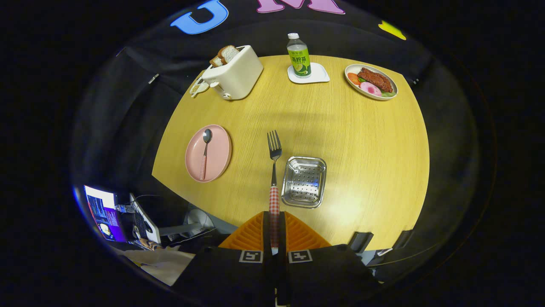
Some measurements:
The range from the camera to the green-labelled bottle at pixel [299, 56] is 295mm.
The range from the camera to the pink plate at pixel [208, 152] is 433mm.
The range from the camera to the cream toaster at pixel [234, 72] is 330mm.
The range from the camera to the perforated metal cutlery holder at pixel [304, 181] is 321mm.
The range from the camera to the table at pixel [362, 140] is 312mm.
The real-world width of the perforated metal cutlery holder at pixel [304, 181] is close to 97mm.
